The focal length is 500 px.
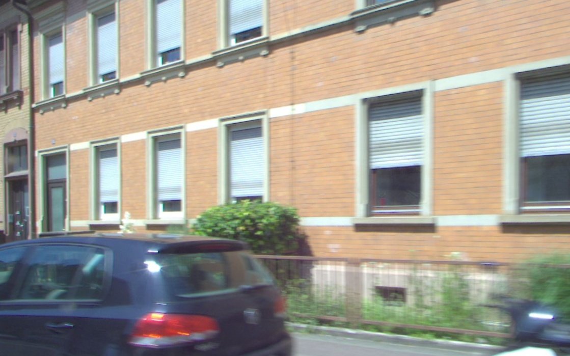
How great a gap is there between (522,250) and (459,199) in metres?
1.12

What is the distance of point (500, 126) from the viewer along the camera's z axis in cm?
694

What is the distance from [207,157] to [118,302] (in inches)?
297

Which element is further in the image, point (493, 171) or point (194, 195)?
point (194, 195)

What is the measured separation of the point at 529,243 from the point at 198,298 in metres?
5.00

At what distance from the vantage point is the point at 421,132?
25.8 ft

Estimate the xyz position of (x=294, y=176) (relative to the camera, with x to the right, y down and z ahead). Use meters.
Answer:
(0.19, -0.02, 9.19)

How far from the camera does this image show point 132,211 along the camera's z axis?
12.2 meters

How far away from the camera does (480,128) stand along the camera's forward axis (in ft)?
23.3

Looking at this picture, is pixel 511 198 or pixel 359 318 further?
pixel 511 198

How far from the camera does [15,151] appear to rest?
1650 cm

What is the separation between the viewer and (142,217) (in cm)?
1198

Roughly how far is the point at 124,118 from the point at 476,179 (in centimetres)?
871

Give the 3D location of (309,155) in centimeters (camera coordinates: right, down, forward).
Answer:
(46, -38, 901)

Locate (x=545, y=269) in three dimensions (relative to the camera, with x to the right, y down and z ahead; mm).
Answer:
(2754, 920, 5045)

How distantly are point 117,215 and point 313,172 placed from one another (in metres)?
6.26

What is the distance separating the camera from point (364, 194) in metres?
8.27

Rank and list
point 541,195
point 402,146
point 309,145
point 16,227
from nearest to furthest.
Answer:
1. point 541,195
2. point 402,146
3. point 309,145
4. point 16,227

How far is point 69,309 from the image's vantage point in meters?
3.40

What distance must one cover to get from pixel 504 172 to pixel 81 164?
35.7ft

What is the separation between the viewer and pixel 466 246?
709 centimetres

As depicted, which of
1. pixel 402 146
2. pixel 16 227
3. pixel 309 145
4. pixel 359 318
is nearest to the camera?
pixel 359 318

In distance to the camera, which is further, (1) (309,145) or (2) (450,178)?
(1) (309,145)
